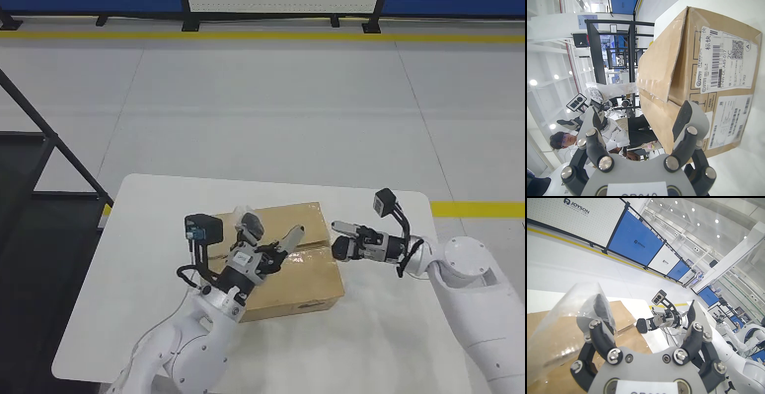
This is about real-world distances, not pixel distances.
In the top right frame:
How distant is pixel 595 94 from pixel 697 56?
0.259 meters

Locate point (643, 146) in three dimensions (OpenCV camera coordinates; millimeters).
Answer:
(15, 691, 1255)

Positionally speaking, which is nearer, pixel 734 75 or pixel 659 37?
pixel 734 75

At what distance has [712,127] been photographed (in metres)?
0.146

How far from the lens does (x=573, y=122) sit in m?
0.239

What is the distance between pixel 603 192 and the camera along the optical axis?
0.148ft

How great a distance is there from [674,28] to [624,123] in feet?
3.249

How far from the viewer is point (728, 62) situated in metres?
0.122

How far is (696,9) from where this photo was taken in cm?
9.5

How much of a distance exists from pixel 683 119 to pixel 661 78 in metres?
0.079

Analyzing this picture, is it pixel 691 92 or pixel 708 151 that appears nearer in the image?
pixel 691 92

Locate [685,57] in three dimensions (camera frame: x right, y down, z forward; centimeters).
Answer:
(5.5, -5.0, 11.1)

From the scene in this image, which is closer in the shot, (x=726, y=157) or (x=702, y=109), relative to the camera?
(x=702, y=109)

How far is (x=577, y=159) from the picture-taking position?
0.068m

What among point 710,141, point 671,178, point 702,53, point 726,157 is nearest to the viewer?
point 671,178

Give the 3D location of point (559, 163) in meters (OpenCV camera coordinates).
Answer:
(-2.870, 2.318, 2.915)

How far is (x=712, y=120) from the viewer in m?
0.142

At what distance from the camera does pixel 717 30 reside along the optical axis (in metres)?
0.107

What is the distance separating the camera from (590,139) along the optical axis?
72 mm

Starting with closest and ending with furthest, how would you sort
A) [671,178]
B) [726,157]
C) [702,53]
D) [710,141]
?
[671,178]
[702,53]
[710,141]
[726,157]

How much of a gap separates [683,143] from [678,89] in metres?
0.081

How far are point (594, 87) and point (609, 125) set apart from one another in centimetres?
18.8

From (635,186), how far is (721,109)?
165 mm
